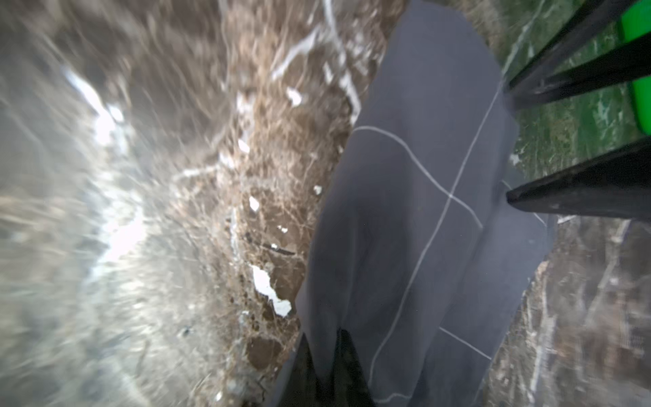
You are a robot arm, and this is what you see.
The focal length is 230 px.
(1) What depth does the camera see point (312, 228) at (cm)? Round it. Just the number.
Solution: 12
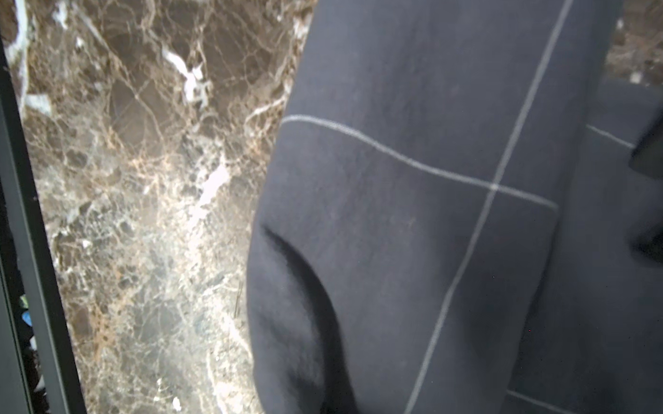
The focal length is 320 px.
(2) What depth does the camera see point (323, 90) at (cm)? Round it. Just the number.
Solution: 9
